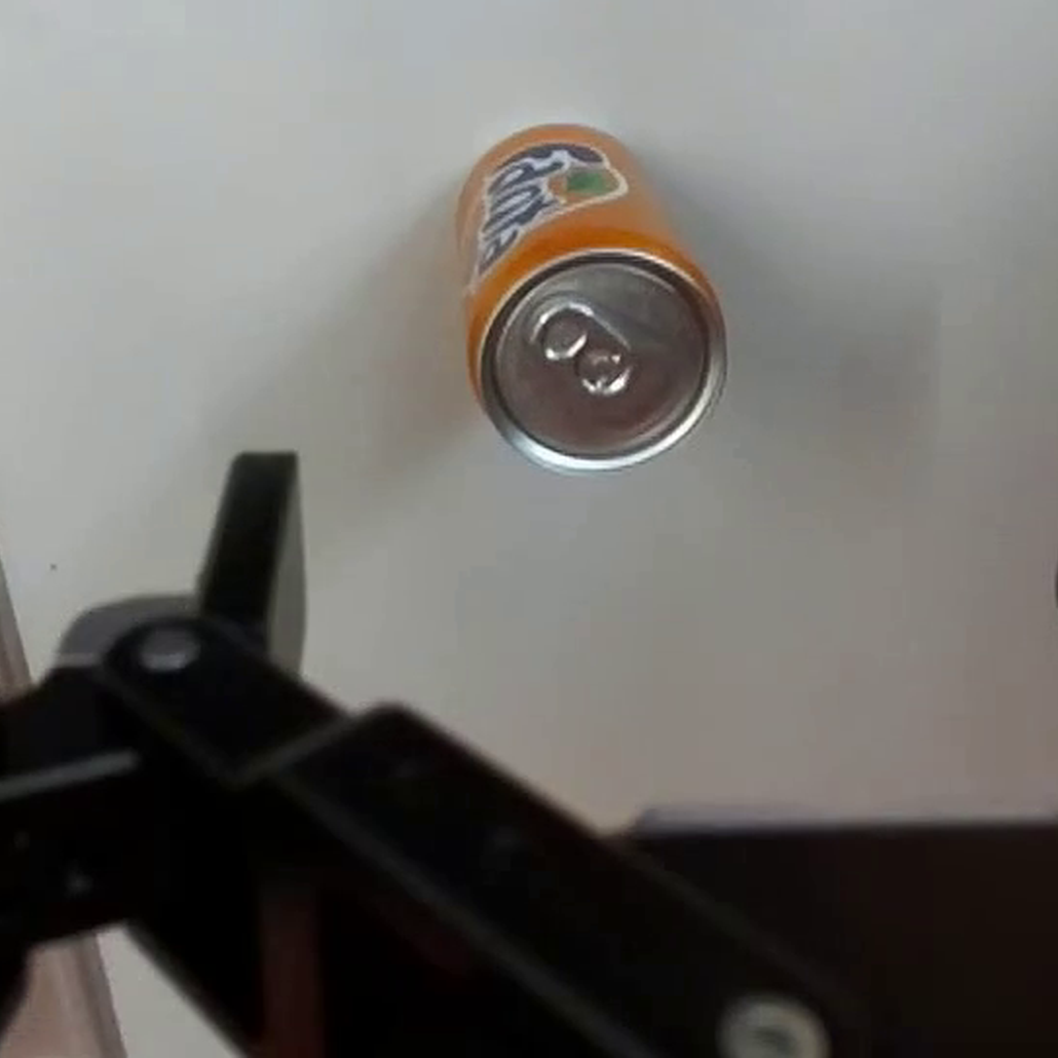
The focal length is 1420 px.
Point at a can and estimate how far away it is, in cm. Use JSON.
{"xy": [589, 295], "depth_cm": 30.3}
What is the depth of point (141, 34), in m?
0.383
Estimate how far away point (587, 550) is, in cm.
44.6
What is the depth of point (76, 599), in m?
0.454
